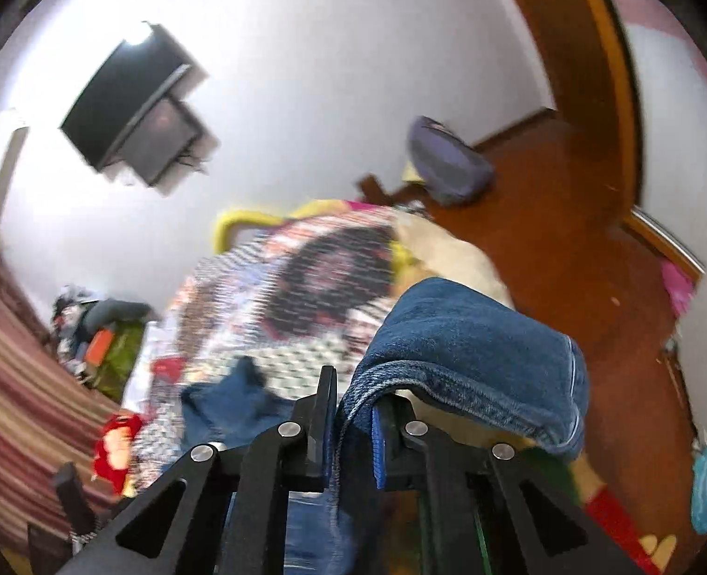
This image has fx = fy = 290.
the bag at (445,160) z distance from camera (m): 1.23
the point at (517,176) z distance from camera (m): 1.22
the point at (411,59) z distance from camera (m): 1.10
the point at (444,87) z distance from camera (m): 1.22
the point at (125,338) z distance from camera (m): 1.39
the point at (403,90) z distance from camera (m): 1.21
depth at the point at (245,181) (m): 1.34
